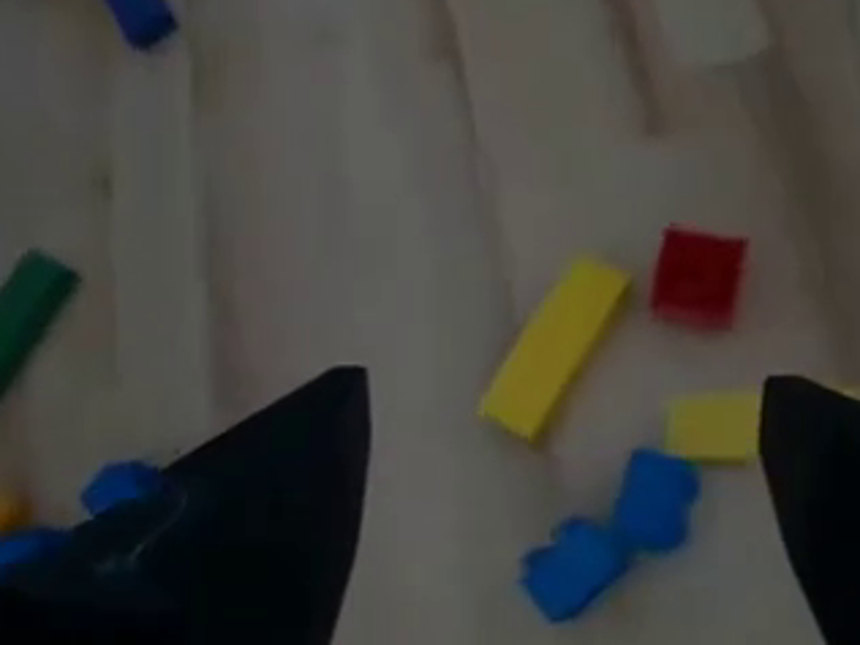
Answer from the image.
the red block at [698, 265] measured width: 0.03 m
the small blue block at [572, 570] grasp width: 0.02 m
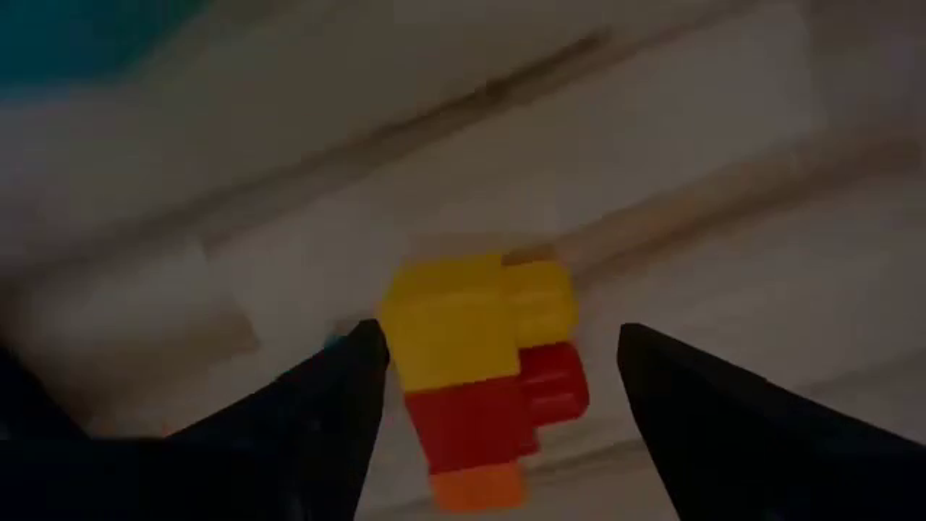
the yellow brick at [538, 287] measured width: 0.02 m
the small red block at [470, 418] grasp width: 0.03 m
